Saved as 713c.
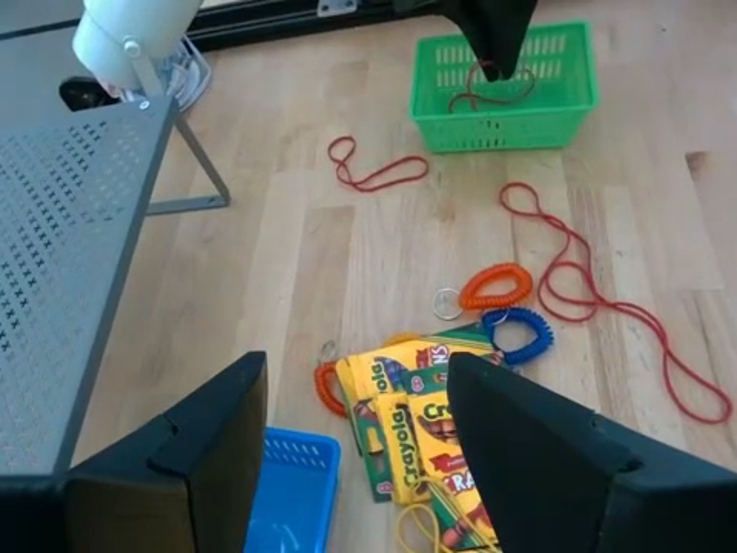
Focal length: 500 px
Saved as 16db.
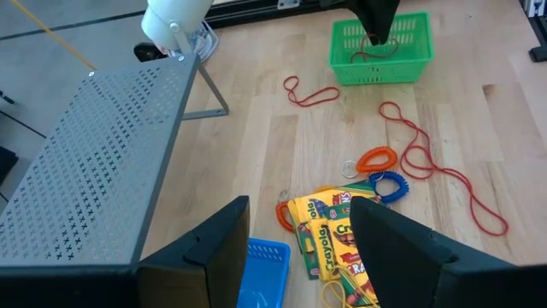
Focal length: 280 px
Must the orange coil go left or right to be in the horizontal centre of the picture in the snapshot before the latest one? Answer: left
